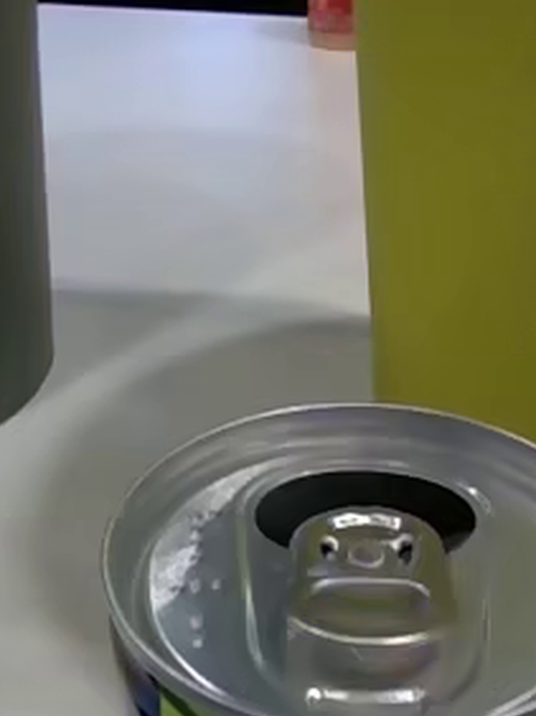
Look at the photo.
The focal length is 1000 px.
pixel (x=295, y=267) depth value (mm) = 434
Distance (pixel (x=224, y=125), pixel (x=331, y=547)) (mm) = 558
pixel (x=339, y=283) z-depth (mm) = 420
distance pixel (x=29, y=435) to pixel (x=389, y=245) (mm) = 151
